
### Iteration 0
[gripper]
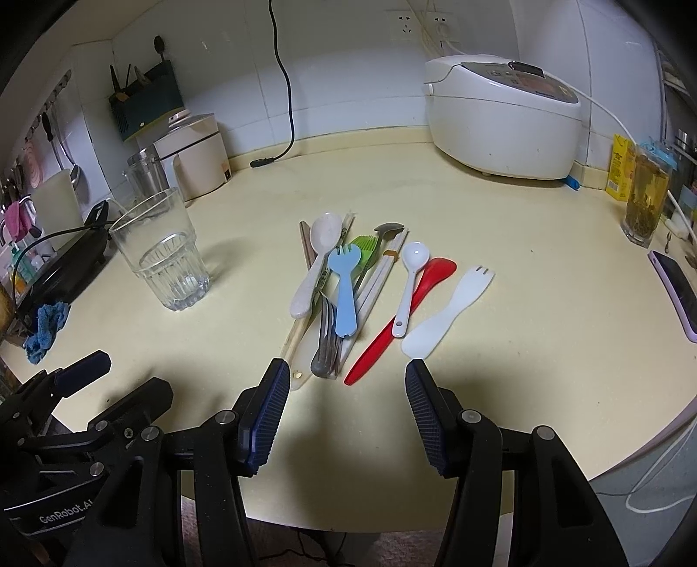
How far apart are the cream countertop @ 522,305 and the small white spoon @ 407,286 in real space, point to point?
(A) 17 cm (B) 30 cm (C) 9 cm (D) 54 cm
C

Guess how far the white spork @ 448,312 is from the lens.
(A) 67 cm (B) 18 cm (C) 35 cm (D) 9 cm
B

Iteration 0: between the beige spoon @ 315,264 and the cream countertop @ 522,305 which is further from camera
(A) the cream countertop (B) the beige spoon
B


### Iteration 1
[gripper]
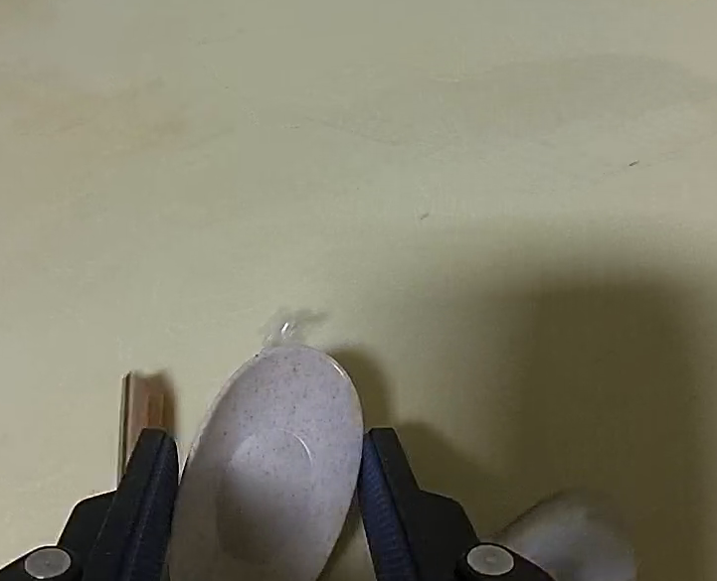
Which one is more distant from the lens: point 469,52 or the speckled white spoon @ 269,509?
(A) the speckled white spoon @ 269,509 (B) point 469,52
B


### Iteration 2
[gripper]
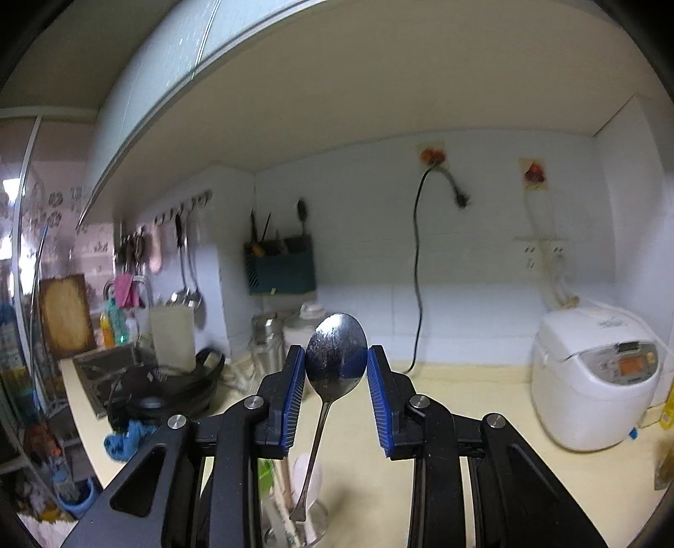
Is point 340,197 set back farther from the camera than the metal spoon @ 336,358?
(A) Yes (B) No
A

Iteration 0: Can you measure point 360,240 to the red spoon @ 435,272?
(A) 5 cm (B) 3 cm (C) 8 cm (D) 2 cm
C

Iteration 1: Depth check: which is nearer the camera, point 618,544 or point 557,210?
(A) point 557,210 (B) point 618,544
B

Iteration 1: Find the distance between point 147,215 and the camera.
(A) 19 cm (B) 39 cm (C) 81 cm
A

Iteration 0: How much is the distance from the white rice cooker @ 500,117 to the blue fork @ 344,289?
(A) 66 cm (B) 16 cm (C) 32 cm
C

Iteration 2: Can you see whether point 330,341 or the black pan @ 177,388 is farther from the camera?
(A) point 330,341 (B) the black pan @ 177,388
B

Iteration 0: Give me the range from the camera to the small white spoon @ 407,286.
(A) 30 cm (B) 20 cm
B

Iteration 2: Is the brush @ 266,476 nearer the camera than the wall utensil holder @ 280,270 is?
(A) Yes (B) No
A

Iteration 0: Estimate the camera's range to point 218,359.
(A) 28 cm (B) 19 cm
B

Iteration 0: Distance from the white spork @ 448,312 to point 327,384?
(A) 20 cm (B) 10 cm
B

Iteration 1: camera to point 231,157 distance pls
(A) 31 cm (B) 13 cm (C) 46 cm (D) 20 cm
D

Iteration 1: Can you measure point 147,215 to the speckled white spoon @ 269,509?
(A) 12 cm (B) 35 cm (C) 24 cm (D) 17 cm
A

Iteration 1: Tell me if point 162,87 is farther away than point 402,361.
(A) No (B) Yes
B

